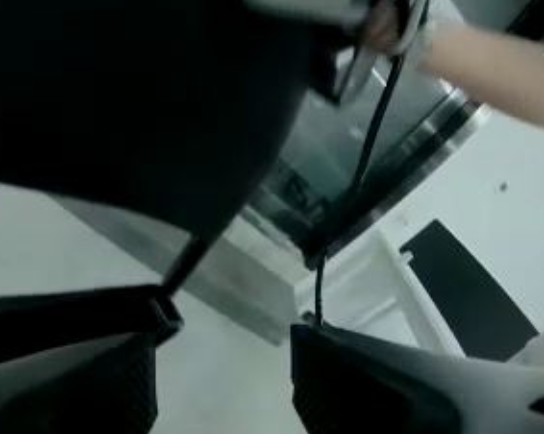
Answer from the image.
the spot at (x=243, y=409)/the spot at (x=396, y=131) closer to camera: The spot at (x=243, y=409).
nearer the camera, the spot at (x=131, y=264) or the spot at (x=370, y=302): The spot at (x=131, y=264).
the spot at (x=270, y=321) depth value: 1.42 m.
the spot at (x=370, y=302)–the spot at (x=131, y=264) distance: 1.37 m.
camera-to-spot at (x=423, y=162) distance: 1.42 m.
